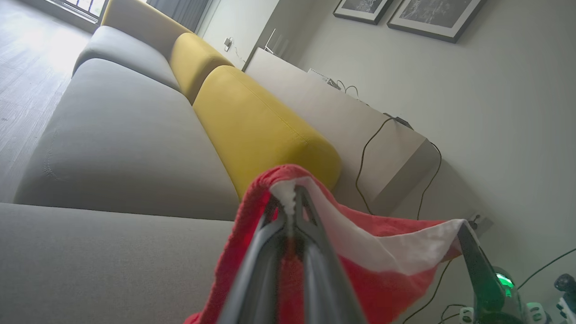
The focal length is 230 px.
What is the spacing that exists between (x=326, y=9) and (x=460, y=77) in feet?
3.597

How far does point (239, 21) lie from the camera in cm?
216.8

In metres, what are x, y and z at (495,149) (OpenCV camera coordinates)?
(0.754, -0.045, 0.792)

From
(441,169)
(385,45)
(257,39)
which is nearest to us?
(441,169)

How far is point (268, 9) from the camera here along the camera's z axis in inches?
71.53

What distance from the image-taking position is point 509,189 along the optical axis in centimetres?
74.0

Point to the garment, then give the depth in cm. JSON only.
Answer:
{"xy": [362, 245], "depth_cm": 13.6}

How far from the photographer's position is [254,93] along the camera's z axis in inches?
43.58

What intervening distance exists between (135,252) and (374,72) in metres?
1.296

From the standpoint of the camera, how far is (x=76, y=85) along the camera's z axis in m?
0.763

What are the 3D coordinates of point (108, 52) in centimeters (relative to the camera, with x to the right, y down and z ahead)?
(-94.1, -57.3, 112.7)

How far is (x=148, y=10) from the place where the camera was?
173.3 cm

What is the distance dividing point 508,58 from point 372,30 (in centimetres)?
71.5

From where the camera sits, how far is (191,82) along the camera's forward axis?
1522 mm

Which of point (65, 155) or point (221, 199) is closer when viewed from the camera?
point (65, 155)

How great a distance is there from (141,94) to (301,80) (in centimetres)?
84.3

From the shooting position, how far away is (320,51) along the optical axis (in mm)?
1560

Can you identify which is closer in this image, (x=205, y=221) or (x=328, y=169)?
(x=205, y=221)
